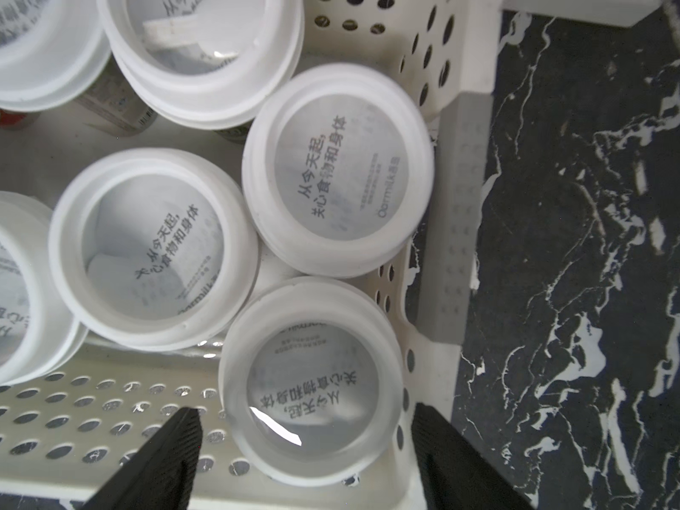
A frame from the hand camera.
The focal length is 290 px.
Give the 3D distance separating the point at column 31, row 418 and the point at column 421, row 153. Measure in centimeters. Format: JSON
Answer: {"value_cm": 20.2}
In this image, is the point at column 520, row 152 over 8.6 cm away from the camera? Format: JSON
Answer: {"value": true}
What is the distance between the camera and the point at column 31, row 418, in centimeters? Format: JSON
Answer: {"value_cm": 11.7}
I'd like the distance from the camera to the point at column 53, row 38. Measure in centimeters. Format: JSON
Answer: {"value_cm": 8.9}
